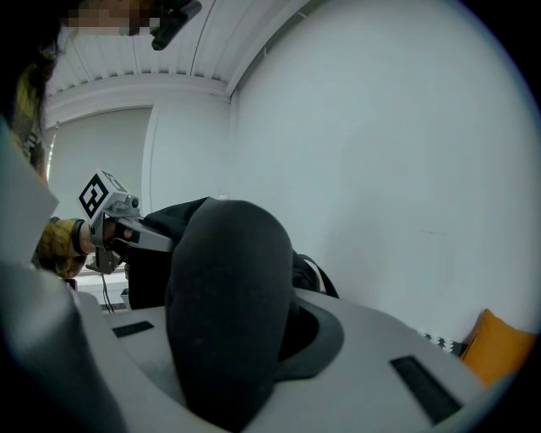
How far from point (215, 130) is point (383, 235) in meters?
1.842

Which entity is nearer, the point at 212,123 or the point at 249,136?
the point at 249,136

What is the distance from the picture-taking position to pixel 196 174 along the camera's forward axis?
1.262m

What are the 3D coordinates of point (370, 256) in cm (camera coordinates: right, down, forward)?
(38.2, 14.2, 40.3)

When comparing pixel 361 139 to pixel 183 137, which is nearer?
pixel 361 139

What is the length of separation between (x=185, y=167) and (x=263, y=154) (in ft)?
2.995

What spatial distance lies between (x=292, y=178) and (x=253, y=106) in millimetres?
961

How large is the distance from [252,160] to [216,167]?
566 millimetres

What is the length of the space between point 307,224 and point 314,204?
0.381 feet

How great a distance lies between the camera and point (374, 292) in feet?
1.245

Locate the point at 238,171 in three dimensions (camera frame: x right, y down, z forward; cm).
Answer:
(-33.2, -50.8, 127.8)

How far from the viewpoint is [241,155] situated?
1222 mm

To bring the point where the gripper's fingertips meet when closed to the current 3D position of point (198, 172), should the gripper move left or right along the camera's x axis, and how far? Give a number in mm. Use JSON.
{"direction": "left", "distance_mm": 797}

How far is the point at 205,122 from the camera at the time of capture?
48.81 inches

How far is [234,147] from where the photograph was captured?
1.334 m

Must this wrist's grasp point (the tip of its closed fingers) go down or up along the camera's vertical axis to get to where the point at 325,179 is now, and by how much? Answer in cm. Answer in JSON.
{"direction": "up", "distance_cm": 23.7}

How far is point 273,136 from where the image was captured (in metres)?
0.819

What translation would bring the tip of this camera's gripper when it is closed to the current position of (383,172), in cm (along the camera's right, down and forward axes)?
(40.5, -21.7, 24.2)

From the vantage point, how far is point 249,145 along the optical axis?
1088 mm

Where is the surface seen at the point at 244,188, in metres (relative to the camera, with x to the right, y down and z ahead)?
(-0.246, -0.301, 1.195)

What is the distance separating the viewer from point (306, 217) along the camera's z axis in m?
0.659

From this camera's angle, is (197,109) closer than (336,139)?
No

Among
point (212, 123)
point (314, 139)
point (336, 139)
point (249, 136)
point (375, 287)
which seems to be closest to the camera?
point (375, 287)

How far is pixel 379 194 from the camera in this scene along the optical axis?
368 millimetres

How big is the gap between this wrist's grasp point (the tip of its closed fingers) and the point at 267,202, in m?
0.845

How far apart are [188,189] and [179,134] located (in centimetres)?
66.2

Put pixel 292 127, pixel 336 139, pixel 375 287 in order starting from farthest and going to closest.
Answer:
pixel 292 127, pixel 336 139, pixel 375 287
